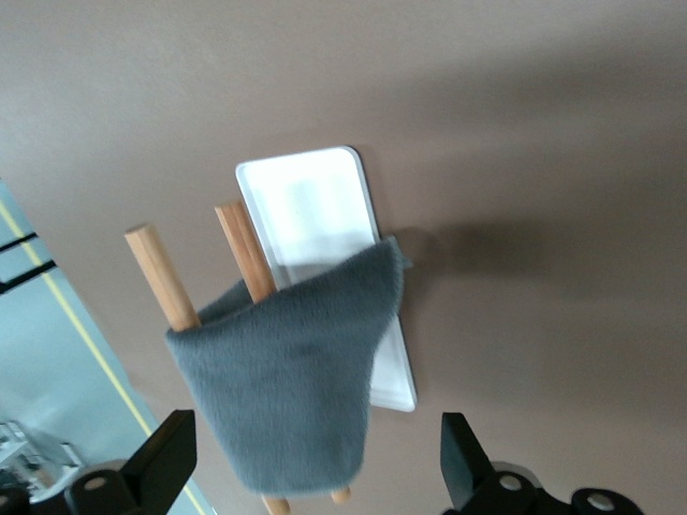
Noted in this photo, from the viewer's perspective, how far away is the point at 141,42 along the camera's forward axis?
0.307m

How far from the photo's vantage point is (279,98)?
0.924 feet

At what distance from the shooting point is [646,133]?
8.05 inches

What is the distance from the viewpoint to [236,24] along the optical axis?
26.8cm

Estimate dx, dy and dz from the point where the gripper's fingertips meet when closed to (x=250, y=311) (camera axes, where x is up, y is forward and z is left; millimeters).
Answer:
(35, 60, 42)

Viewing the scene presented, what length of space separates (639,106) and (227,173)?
274 mm

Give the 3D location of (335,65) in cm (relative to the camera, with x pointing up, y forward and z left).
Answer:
(12.0, 25.4, 0.7)

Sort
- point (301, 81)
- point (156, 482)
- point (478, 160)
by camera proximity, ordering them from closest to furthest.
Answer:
1. point (156, 482)
2. point (478, 160)
3. point (301, 81)

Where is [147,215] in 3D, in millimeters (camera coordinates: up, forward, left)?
(46, 407, 196)

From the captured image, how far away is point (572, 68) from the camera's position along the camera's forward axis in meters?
0.204

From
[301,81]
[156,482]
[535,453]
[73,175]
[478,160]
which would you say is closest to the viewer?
[156,482]

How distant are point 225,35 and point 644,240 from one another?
0.286 m

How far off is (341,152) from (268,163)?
0.064 metres

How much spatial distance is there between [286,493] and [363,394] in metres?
0.088

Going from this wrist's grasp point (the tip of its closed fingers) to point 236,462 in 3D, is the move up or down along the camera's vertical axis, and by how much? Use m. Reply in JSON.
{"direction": "down", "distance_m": 0.070}

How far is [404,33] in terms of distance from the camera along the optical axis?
22.9cm

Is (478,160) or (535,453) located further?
(535,453)

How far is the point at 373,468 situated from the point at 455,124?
38.2 centimetres

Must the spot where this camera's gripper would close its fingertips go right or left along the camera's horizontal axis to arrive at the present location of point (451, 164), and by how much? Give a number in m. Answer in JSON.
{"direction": "right", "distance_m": 0.074}

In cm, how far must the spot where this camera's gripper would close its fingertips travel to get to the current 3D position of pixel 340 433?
12.6

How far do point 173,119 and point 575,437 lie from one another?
402 mm

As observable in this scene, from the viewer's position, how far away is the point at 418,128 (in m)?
0.251

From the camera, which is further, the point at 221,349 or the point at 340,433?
the point at 340,433

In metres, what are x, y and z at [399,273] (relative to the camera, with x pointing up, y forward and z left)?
(-0.007, 0.250, -0.032)

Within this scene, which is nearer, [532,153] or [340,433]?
[532,153]

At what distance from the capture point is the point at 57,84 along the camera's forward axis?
369 mm

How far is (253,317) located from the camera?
0.732ft
